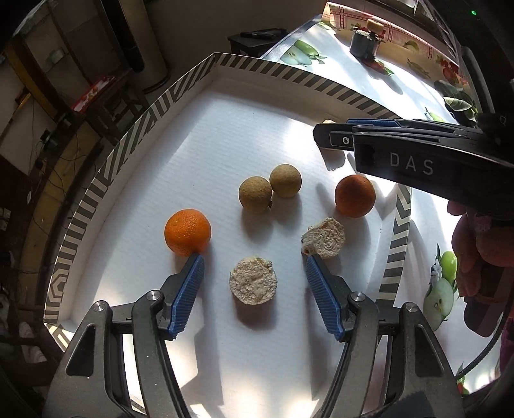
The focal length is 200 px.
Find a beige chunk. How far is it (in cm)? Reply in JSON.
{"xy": [252, 282], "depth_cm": 11.2}
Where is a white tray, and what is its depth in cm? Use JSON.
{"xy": [238, 116], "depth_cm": 17.9}
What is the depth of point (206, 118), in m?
0.18
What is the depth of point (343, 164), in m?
0.16
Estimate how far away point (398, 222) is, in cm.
12.1
